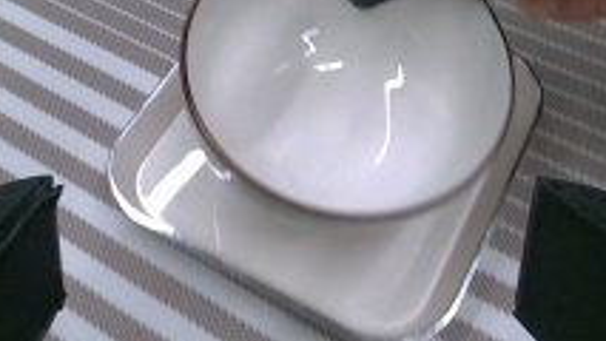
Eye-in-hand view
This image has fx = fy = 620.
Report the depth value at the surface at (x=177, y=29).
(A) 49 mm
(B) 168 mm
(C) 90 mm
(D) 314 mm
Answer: D
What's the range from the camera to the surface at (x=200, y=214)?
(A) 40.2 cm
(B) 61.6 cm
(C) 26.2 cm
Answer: C
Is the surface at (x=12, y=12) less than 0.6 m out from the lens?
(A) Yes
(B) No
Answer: A
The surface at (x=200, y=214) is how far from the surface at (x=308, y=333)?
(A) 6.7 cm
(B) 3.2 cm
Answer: A
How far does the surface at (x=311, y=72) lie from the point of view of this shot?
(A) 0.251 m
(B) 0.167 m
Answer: A
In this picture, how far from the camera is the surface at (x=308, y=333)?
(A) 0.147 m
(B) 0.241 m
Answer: B
